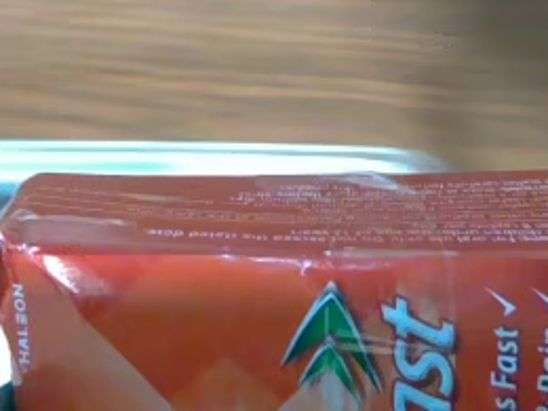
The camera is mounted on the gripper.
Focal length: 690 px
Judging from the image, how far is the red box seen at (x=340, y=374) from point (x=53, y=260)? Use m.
It comes to 0.031 m.
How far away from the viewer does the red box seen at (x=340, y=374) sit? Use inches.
It's roughly 2.7 in from the lens.
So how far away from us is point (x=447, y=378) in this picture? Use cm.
Its depth is about 6.9 cm.
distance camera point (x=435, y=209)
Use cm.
7.8 cm or so.
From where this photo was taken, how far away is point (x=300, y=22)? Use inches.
About 12.5 in.
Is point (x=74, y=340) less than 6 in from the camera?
yep
